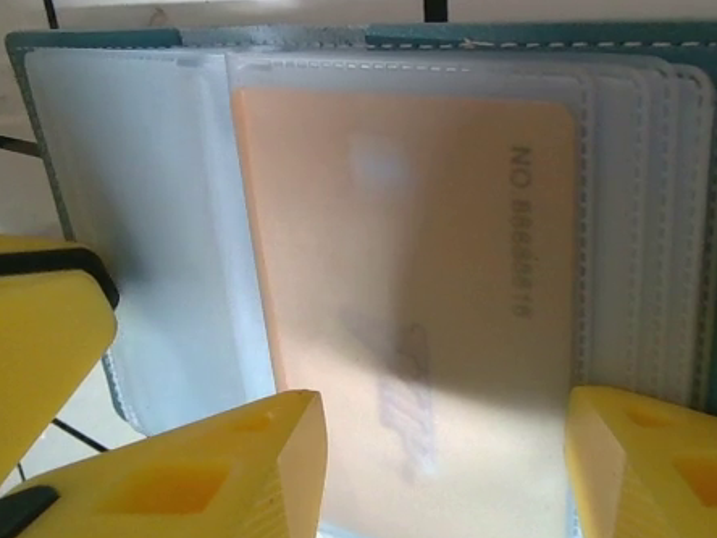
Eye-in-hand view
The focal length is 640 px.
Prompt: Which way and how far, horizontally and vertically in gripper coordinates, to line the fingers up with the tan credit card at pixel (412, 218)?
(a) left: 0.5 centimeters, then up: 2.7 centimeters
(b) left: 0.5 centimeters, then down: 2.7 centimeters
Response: (a) left: 0.5 centimeters, then up: 2.7 centimeters

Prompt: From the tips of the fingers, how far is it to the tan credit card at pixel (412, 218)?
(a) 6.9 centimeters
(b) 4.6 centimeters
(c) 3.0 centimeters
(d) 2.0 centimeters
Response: (c) 3.0 centimeters

